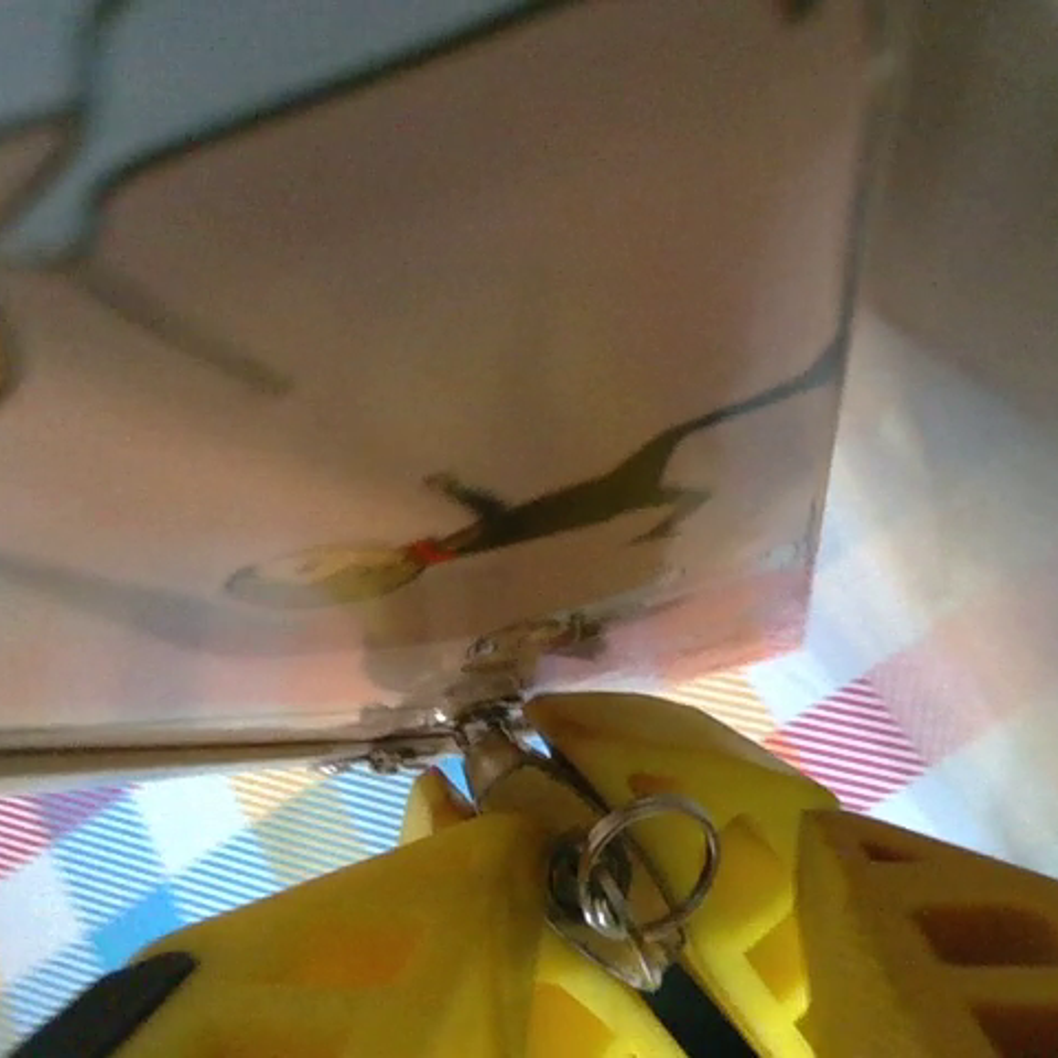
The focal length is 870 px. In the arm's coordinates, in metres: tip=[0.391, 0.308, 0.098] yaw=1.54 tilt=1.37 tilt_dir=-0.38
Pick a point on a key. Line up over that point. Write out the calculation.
Key: pixel (618, 929)
Where the gripper would land: (662, 858)
Error right in the picture ≈ 0.005 m (as if seen from straight overhead; perspective puts the point's pixel left of the landing spot)
Error up in the picture ≈ -0.003 m
Picture right, in the arm's axes = (cos(yaw), sin(yaw)) = (cos(1.54), sin(1.54)) = (0.031, 1.000)
Picture up, in the arm's axes = (-sin(yaw), cos(yaw)) = (-1.000, 0.031)
Move = error right × picture right + error up × picture up = 0.005 × (0.031, 1.000) + (-0.003) × (-1.000, 0.031) = (0.003, 0.005) m
Goal = tip + move = (0.391, 0.308) + (0.003, 0.005) = (0.394, 0.313) m
Distance to move = √(0.003² + 0.005²) = 0.006 m
Lined up to begin with (within 0.02 m)? 0.006 < 0.02, so yes
